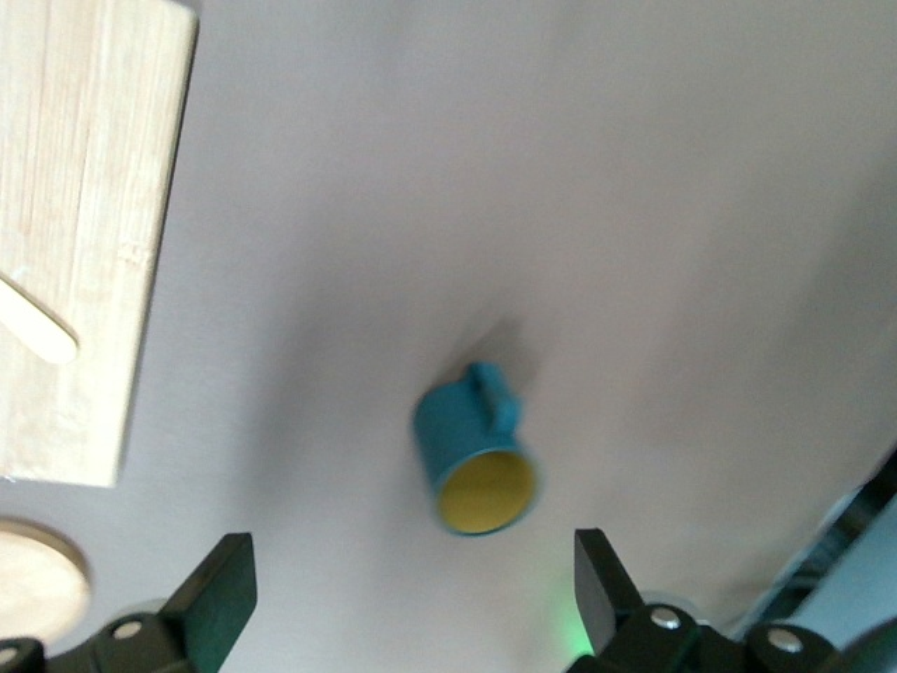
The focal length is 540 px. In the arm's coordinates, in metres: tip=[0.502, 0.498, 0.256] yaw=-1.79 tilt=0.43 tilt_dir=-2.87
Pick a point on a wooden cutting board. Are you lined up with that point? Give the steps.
Wooden cutting board: pixel (94, 70)
Going straight down, the gripper lands at: (356, 258)
Offset right in the picture ~ -0.129 m
Offset up in the picture ~ 0.122 m
Picture right, in the arm's axes = (cos(yaw), sin(yaw)) = (cos(-1.79), sin(-1.79)) = (-0.217, -0.976)
Picture up, in the arm's axes = (-sin(yaw), cos(yaw)) = (0.976, -0.217)
Move = offset right * picture right + offset up * picture up = -0.129 * (-0.217, -0.976) + 0.122 * (0.976, -0.217) = (0.147, 0.099) m
Target = tip + move = (0.502, 0.498) + (0.147, 0.099) = (0.649, 0.597) m
Length of the move = sqrt(0.147**2 + 0.099**2) = 0.177 m
Lined up (within 0.02 m)? 0.177 >= 0.02, so no
